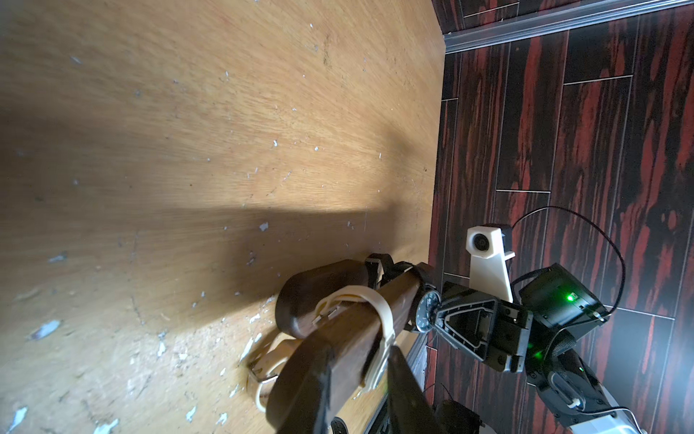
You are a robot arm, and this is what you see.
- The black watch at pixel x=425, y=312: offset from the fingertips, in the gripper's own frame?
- Using the gripper's own axes, the move from the fingertips to the black watch at pixel x=425, y=312 is 7.0 cm to the right, 9.7 cm down and 11.4 cm forward.
